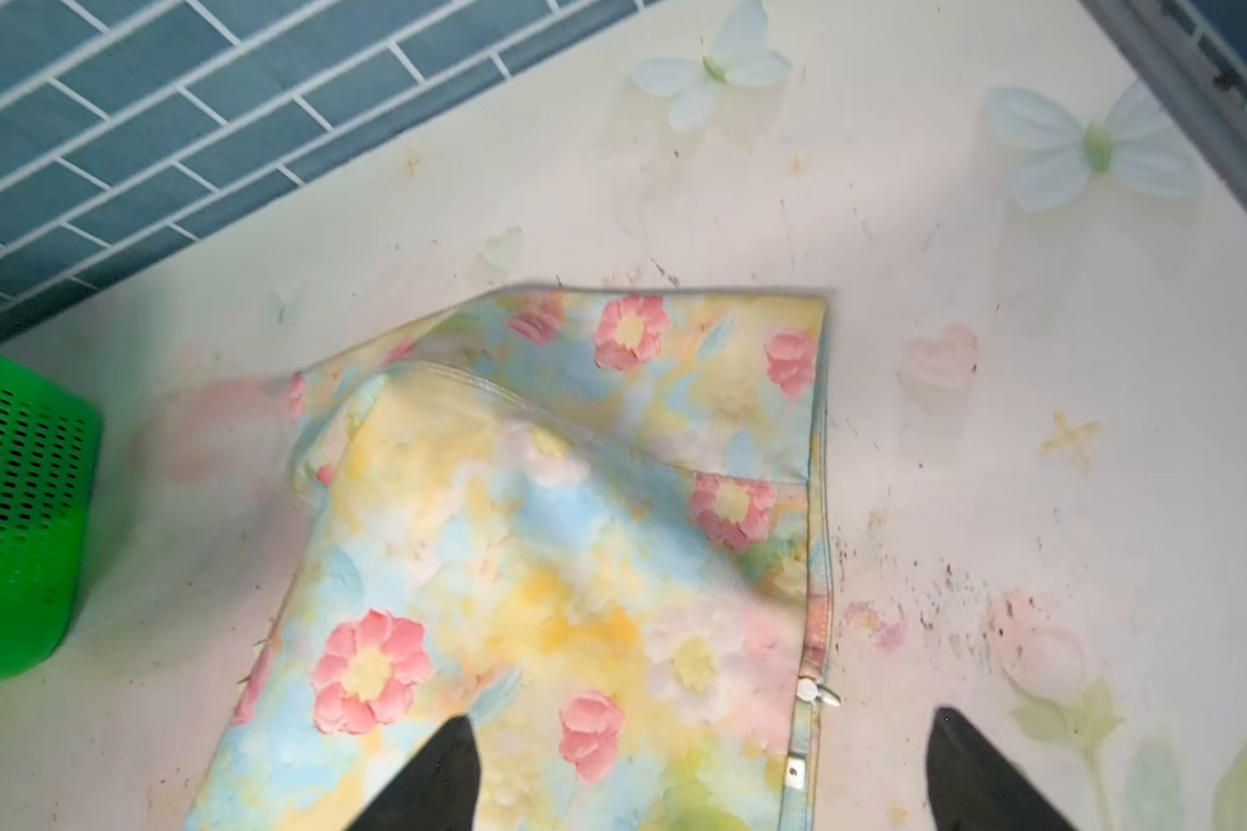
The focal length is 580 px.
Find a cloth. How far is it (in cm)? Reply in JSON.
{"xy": [560, 458], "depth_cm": 26.6}
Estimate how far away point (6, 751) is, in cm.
39.8
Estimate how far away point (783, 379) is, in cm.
32.4
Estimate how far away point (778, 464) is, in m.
0.309
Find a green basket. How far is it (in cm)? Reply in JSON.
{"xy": [25, 429], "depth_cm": 41.5}
